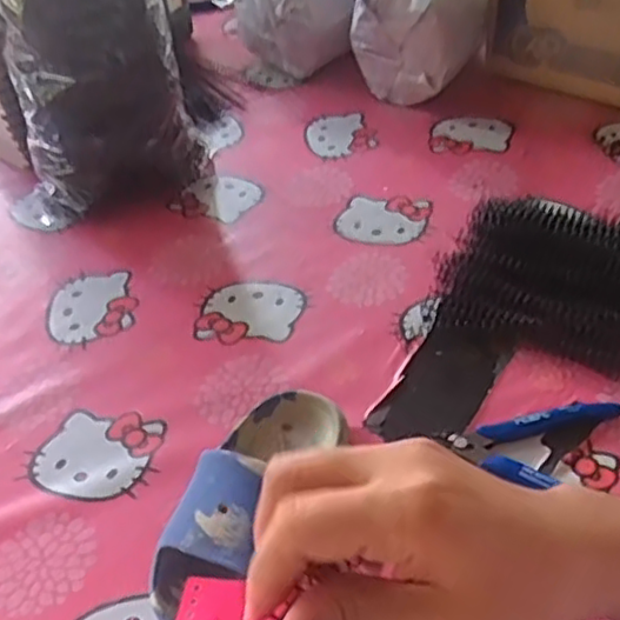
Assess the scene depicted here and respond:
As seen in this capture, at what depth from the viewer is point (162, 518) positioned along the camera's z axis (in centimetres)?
46.6

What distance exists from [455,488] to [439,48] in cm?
63.0

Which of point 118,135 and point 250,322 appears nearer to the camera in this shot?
point 250,322

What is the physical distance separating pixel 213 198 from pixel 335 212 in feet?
0.385

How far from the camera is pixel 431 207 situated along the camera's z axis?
68.3 centimetres

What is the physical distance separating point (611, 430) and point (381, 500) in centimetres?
31.3

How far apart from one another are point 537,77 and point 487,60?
0.252 ft

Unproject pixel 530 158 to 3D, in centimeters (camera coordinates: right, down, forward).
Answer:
(21.4, -14.6, 73.7)

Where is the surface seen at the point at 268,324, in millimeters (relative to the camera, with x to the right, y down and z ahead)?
(-32, 12, 591)

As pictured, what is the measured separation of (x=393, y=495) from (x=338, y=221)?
474mm

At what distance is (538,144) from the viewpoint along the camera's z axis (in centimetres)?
74.5

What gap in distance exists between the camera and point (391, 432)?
0.504 metres

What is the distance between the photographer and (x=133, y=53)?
24.94 inches

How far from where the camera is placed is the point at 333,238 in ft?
2.175

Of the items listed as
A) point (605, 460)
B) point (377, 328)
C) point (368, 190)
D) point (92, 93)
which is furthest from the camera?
point (368, 190)

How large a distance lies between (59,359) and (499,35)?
57.3 centimetres

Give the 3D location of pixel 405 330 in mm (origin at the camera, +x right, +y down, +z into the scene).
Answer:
(72, 15, 563)

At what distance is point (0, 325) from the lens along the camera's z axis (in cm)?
61.3

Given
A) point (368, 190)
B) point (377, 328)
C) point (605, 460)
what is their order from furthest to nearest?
point (368, 190), point (377, 328), point (605, 460)

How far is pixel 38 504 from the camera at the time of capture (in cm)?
48.3

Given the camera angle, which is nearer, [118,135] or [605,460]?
[605,460]

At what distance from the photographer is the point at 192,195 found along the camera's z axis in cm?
73.0

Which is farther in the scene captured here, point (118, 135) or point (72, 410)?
point (118, 135)
